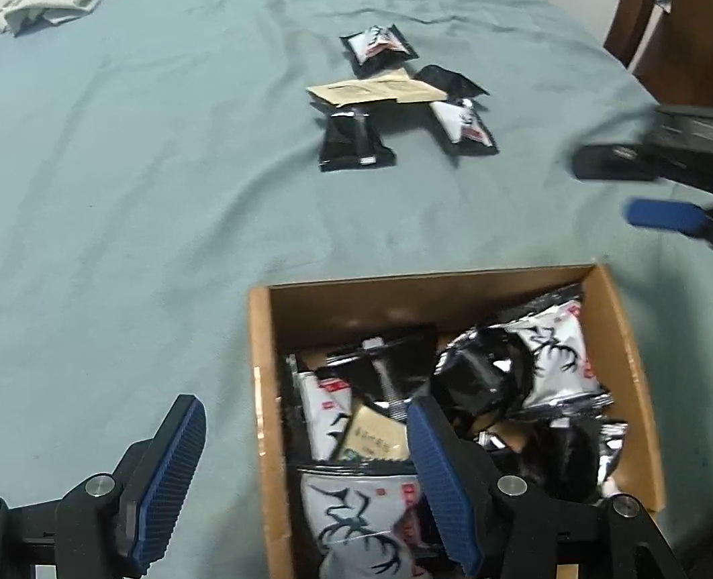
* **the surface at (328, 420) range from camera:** 16.3 cm
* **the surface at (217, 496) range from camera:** 17.6 cm
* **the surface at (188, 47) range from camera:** 35.3 cm
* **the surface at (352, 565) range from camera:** 11.4 cm
